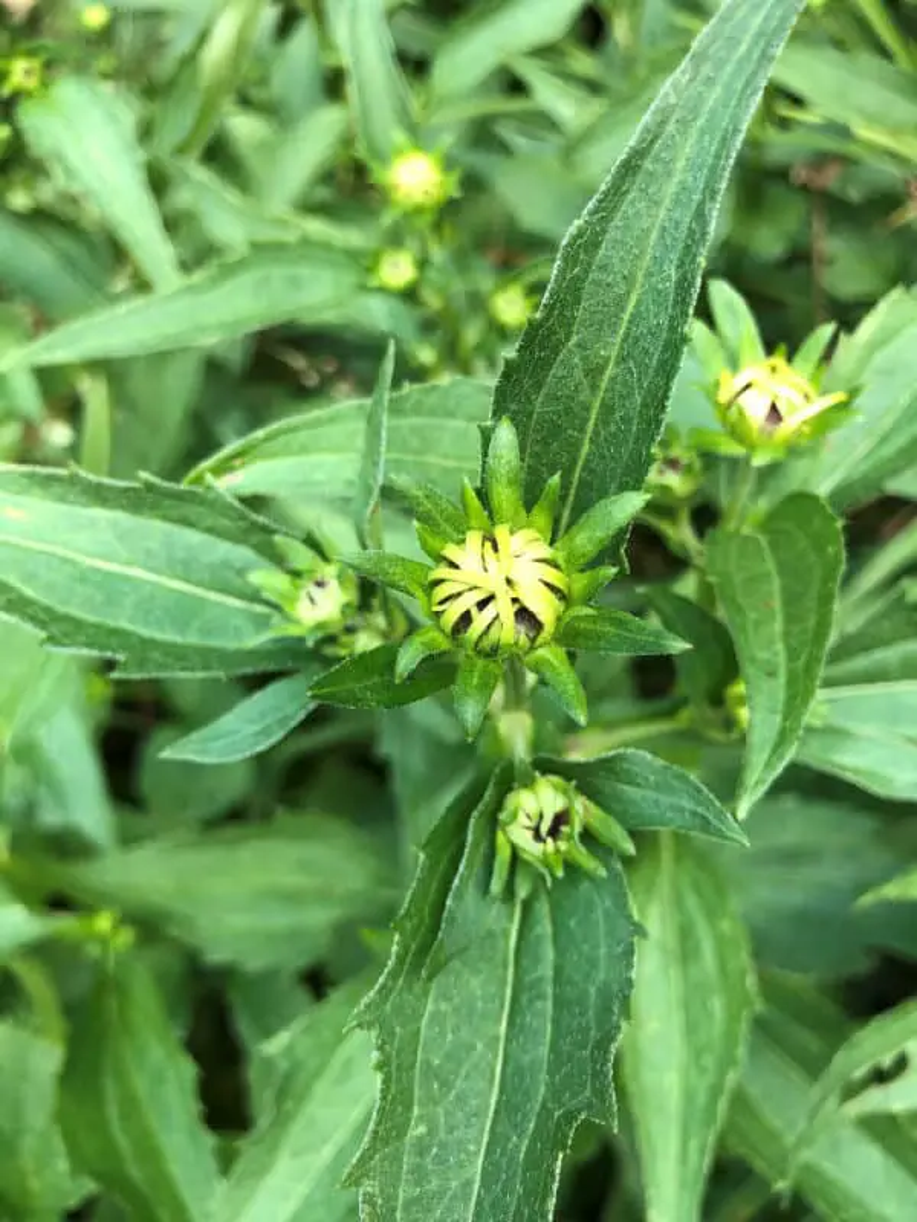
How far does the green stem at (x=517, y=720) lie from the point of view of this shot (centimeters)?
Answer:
approximately 22.6 cm
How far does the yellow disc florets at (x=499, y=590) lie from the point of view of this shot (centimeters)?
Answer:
approximately 19.3 cm
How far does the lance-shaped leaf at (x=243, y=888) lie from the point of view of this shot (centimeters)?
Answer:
approximately 30.5 cm
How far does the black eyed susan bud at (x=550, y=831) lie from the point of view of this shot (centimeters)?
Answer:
approximately 21.7 cm
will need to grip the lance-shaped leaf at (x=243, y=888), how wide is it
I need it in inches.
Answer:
approximately 0.9 in
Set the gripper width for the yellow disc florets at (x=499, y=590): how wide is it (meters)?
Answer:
approximately 0.013 m
